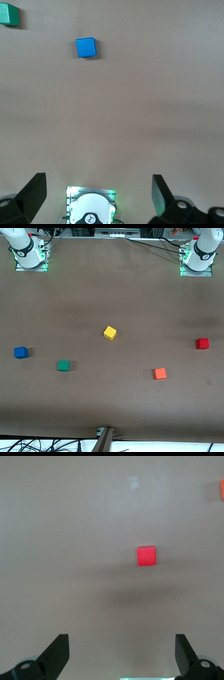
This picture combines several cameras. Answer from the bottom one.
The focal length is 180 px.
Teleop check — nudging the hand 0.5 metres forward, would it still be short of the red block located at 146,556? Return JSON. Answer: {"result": false}
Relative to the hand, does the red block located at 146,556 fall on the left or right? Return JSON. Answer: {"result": "right"}
